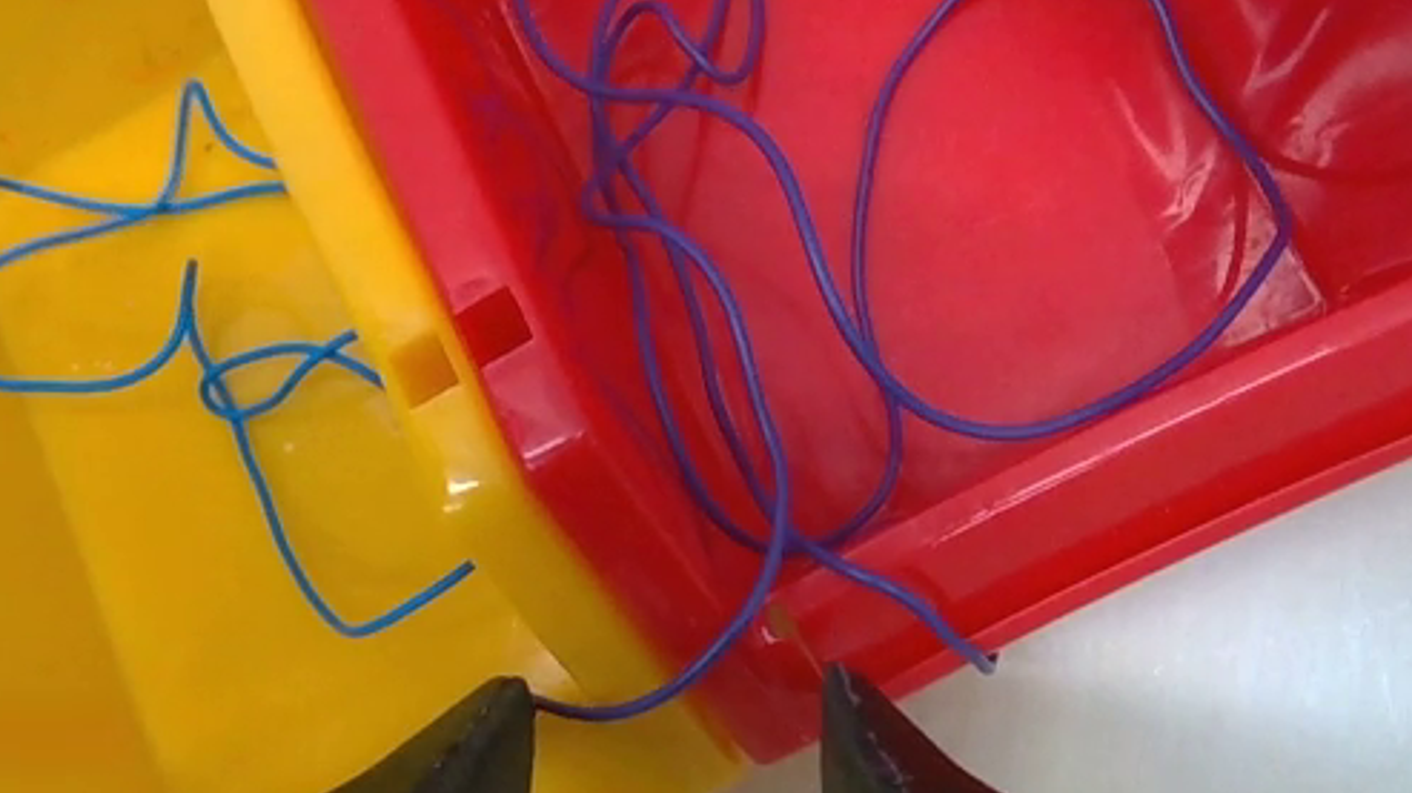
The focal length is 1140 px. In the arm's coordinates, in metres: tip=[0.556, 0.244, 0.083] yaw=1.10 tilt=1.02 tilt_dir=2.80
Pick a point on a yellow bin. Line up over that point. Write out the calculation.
Yellow bin: at (67, 677)
Going straight down, the gripper lands at: (673, 700)
Error right in the picture ~ -0.122 m
Error up in the picture ~ 0.005 m
Picture right, in the arm's axes = (cos(yaw), sin(yaw)) = (cos(1.10), sin(1.10)) = (0.454, 0.891)
Picture up, in the arm's axes = (-sin(yaw), cos(yaw)) = (-0.891, 0.454)
Move = error right * picture right + error up * picture up = -0.122 * (0.454, 0.891) + 0.005 * (-0.891, 0.454) = (-0.060, -0.106) m
Target = tip + move = (0.556, 0.244) + (-0.060, -0.106) = (0.496, 0.138) m
Length of the move = sqrt((-0.060)**2 + (-0.106)**2) = 0.122 m
Lined up before moving (within 0.02 m)? 0.122 >= 0.02, so no
